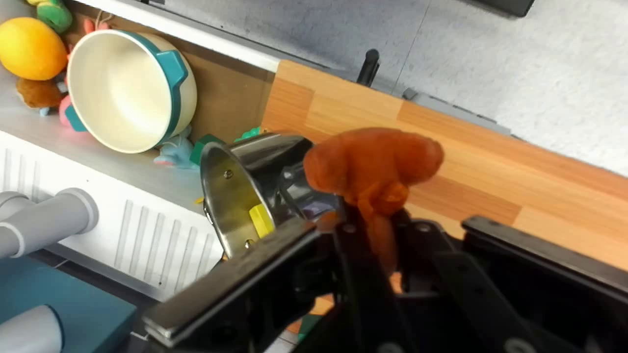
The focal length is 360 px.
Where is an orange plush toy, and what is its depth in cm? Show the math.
Position in the image: (373, 161)
Opposite edges: (303, 161), (404, 205)
Span in the image = √((404 − 303)² + (205 − 161)²) = 110 px
True span ≈ 4.5 cm
Distance from the camera = focal length × true span / span in the image = 360 × 4.5 / 110 = 14.7 cm
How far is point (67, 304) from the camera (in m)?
0.317
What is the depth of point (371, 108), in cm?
30.6
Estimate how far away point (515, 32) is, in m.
0.796
